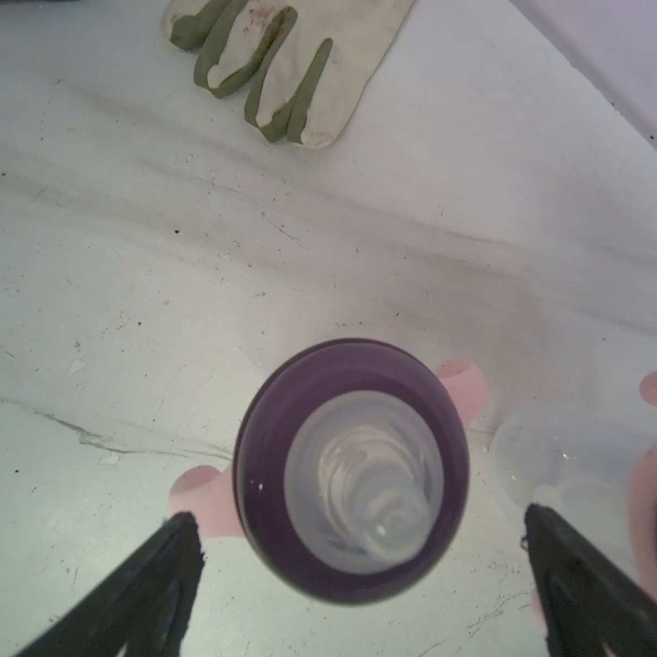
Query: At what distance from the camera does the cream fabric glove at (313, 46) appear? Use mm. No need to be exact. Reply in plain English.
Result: Roughly 268 millimeters from the viewpoint.
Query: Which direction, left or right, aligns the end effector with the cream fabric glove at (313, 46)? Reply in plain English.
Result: The cream fabric glove at (313, 46)? left.
